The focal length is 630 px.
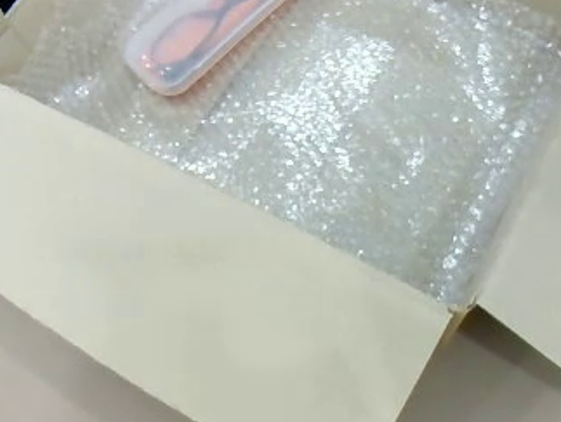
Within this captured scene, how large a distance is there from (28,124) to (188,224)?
13.5 centimetres

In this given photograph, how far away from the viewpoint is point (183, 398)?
351mm

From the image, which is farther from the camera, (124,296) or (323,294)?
(124,296)

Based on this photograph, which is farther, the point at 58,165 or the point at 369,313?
the point at 58,165

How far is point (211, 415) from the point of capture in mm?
345

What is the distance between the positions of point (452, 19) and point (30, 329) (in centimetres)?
39.0

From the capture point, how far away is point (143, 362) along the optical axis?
0.359 metres

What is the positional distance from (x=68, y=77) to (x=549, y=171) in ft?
1.160

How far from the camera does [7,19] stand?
41.0 centimetres

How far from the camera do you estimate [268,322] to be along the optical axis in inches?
12.90

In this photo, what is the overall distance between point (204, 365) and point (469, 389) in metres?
0.170

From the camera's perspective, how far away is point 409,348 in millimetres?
301

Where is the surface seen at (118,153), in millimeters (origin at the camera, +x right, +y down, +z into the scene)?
(-93, -34, 356)

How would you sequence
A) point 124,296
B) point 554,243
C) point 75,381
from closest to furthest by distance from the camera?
point 554,243, point 124,296, point 75,381

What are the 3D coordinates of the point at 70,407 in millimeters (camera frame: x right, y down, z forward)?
(-149, 132, 409)

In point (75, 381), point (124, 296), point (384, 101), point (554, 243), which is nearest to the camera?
point (554, 243)

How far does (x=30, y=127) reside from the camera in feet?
1.250

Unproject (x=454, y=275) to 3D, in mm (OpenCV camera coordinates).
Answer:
(111, 40, 392)

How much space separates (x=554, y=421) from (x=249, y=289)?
21.6 cm

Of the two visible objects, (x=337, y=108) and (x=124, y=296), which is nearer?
(x=124, y=296)

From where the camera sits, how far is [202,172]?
447 millimetres

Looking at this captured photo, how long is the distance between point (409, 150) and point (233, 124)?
12.7 centimetres

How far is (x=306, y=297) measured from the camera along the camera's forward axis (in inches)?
12.57
